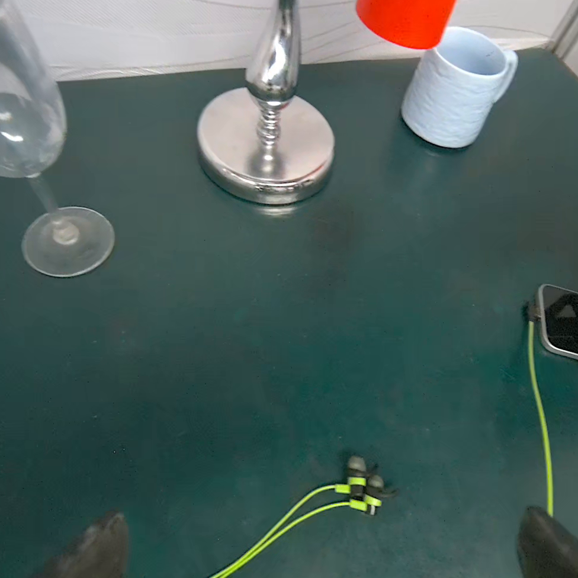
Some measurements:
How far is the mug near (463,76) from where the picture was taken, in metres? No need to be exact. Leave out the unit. 0.42
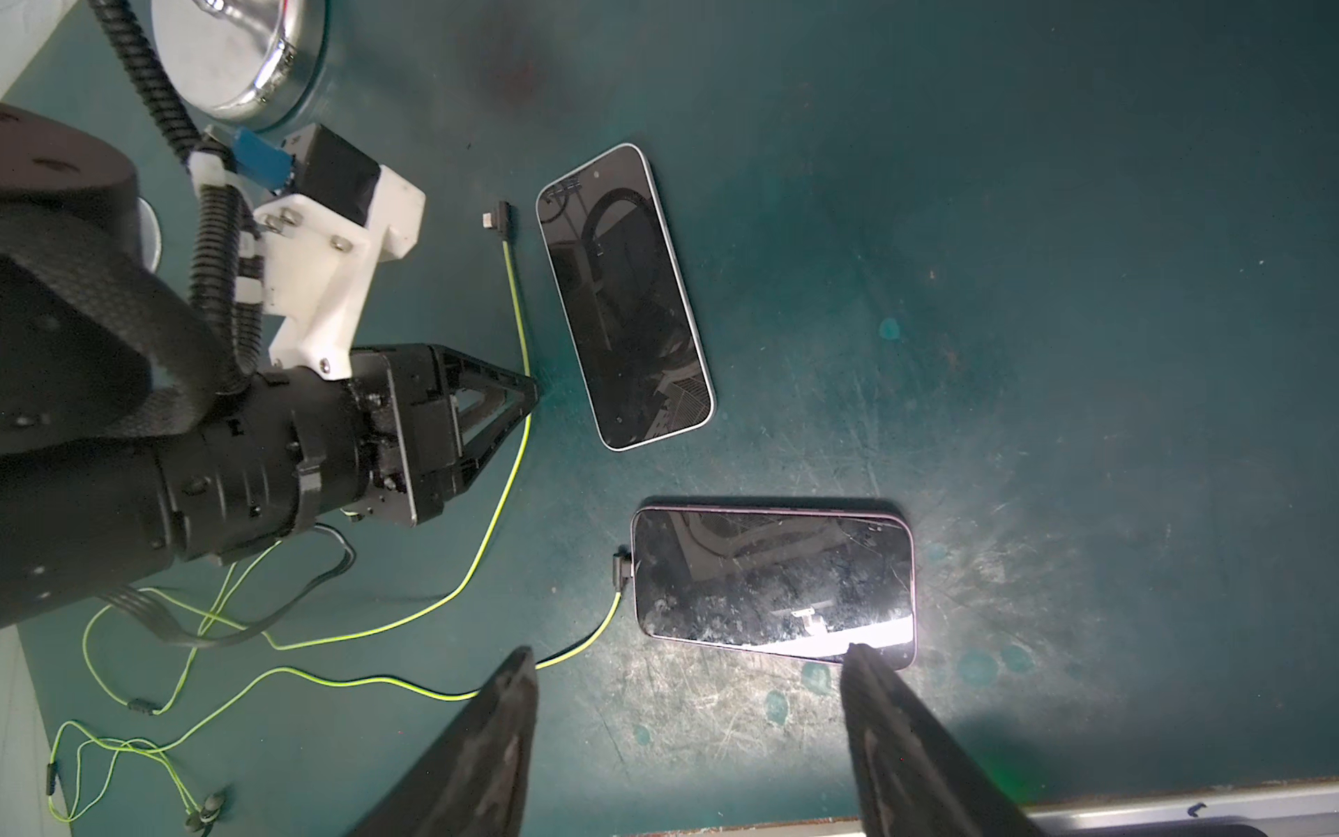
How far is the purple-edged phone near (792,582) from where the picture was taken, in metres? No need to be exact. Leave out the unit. 0.25
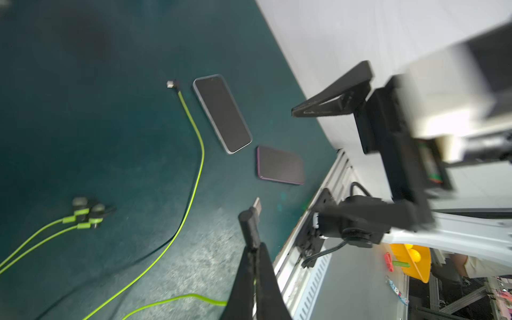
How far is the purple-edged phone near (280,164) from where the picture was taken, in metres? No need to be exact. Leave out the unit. 0.42
